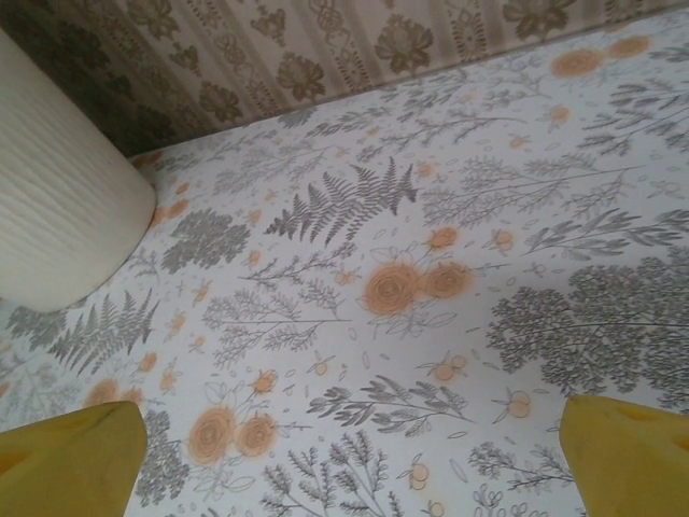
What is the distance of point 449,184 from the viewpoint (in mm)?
353

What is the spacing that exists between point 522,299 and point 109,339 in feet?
1.305

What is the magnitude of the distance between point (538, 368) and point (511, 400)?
2.4 cm

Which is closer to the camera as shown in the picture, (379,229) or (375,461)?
(375,461)

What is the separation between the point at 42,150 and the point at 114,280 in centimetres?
15.8

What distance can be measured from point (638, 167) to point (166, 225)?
0.479m

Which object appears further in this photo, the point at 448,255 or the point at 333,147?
the point at 333,147

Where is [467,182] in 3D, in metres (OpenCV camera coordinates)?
(0.099, -0.062, 0.346)

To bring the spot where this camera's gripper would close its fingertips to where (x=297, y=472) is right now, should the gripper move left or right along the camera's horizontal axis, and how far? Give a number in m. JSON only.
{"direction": "left", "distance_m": 0.033}

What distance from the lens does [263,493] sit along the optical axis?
26.8 cm

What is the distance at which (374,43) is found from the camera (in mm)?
481

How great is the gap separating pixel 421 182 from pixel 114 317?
35.1 centimetres

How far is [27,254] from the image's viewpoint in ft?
1.402

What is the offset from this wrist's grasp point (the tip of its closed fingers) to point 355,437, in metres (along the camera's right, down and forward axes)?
(0.004, 0.077, 0.170)

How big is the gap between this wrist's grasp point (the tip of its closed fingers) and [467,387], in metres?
0.179

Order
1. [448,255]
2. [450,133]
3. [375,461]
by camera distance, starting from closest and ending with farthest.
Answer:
[375,461] → [448,255] → [450,133]

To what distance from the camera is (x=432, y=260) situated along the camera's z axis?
31.7 centimetres

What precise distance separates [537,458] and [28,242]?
0.484 meters

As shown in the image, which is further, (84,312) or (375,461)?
(84,312)

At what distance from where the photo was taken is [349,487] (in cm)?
24.8

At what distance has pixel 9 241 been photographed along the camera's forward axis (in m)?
0.410

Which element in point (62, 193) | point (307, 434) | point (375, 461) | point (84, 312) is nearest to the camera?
point (375, 461)

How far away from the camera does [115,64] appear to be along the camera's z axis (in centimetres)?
58.9

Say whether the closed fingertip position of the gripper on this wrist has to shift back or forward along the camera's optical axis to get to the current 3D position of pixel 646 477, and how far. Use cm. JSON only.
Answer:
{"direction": "back", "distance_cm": 2.4}

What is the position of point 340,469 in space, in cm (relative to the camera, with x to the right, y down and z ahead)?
(-0.4, 12.9, 25.7)

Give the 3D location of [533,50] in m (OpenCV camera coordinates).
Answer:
(0.183, -0.205, 0.409)

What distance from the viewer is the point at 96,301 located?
483mm
